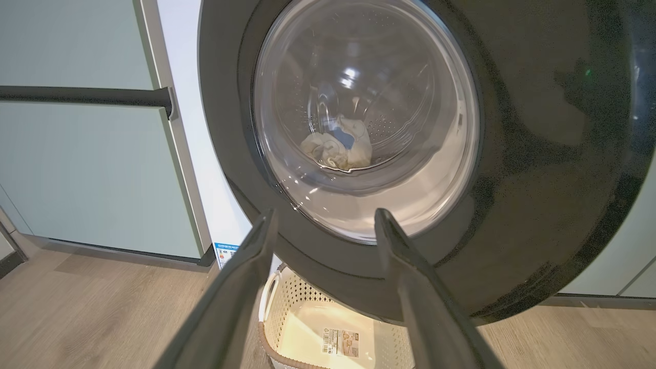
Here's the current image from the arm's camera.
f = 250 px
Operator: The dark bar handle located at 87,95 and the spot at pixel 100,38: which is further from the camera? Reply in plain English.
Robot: The dark bar handle located at 87,95, I'd say.
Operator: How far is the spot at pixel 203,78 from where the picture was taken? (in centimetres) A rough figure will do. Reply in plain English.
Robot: Approximately 35 centimeters.
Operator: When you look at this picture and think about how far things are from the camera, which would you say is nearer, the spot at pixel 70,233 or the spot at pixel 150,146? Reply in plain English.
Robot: It looks like the spot at pixel 150,146 is nearer.
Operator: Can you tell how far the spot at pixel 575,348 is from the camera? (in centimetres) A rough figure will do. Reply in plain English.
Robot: I'd estimate 55 centimeters.
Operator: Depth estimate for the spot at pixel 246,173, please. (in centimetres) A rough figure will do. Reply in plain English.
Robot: Its depth is about 42 centimeters.
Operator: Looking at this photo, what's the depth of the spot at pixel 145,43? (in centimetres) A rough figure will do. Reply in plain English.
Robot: Around 37 centimeters.
